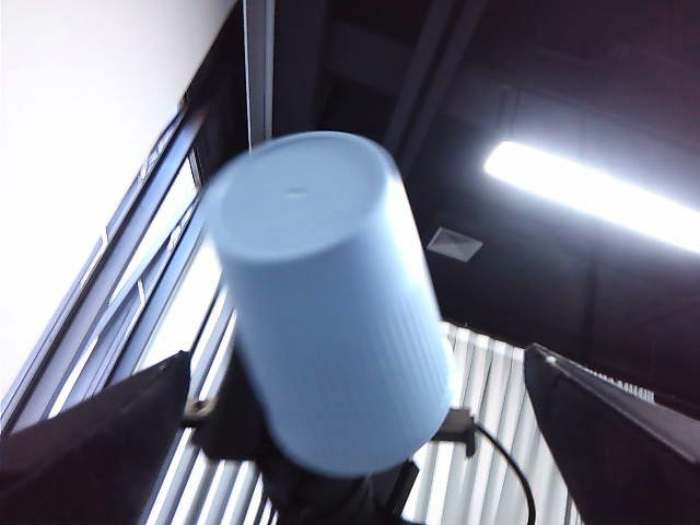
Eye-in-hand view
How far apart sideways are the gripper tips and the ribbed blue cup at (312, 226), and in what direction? left: 14 mm
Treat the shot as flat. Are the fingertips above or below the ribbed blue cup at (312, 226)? below
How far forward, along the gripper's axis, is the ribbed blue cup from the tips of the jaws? 28 mm
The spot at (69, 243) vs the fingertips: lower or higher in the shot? higher
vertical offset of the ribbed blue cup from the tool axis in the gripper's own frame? up: 30 mm
